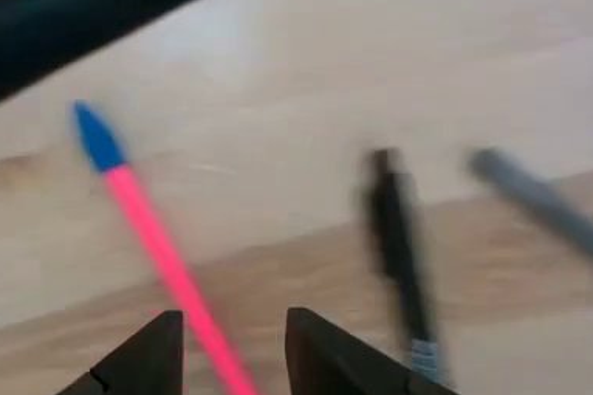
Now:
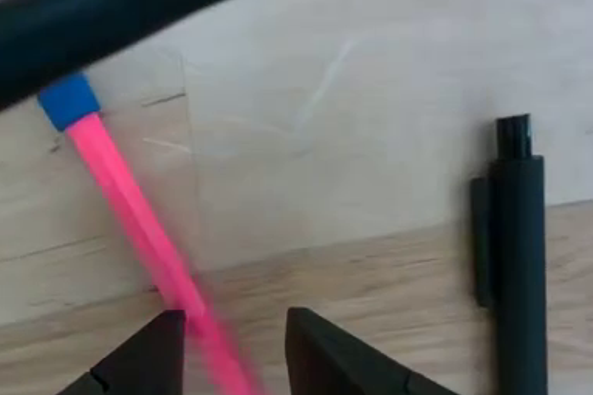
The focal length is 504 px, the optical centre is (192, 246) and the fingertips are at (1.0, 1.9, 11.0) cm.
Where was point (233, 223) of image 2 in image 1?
[213, 230]
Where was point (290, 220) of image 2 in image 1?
[249, 226]
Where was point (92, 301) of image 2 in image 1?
[120, 290]
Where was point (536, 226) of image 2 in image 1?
[417, 220]
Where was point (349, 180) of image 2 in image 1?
[284, 196]
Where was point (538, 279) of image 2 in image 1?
[424, 257]
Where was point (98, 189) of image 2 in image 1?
[125, 213]
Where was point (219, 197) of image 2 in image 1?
[201, 213]
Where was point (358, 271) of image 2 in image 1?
[299, 258]
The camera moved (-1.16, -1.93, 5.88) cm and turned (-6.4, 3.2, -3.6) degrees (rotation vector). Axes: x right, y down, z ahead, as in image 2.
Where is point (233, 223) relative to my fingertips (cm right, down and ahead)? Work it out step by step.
Match in image 1: (213, 230)
Lens distortion: small
With the camera's turn undone = (213, 230) rotated by (6.4, -3.2, 3.6) degrees = (188, 174)
Disparity in y = 174 − 223 = -49 px
Pixels from centre = 174 − 246 = -72 px
Depth = (focal length × move down − pixels from centre × move ahead) / disparity = (504 × (-1.93) − (-72) × 5.88) / (-49) = (-972.72 − (-423.36)) / (-49) = -549.36 / (-49) = 11.2 cm
Right of the camera = (x − centre x) × depth / focal length = (233 − 192) × 11.2 / 504 = 0.9 cm
Down from the camera = (y − centre y) × depth / focal length = (223 − 246) × 11.2 / 504 = -0.5 cm
From the fingertips = (right, down, depth) − fingertips = (0.9, -0.5, 11.2) − (1.0, 1.9, 11.0) = (-0.1, -2.4, 0.2) cm
Would the fingertips close on that exact spot? no
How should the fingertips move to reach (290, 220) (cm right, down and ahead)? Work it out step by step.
Match in image 1: (249, 226)
Lens distortion: small
With the camera's turn undone = (249, 226) rotated by (6.4, -3.2, 3.6) degrees = (224, 172)
Disparity in x = 224 − 290 = -66 px
Pixels from centre = 224 − 192 = 32 px
Depth = (focal length × move right − pixels from centre × move ahead) / disparity = (504 × (-1.16) − 32 × 5.88) / (-66) = (-584.64 − 188.16) / (-66) = -772.8 / (-66) = 11.7 cm
Right of the camera = (x − centre x) × depth / focal length = (290 − 192) × 11.7 / 504 = 2.3 cm
Down from the camera = (y − centre y) × depth / focal length = (220 − 246) × 11.7 / 504 = -0.6 cm
From the fingertips = (right, down, depth) − fingertips = (2.3, -0.6, 11.7) − (1.0, 1.9, 11.0) = (1.3, -2.5, 0.7) cm
Would the fingertips close on that exact spot? no
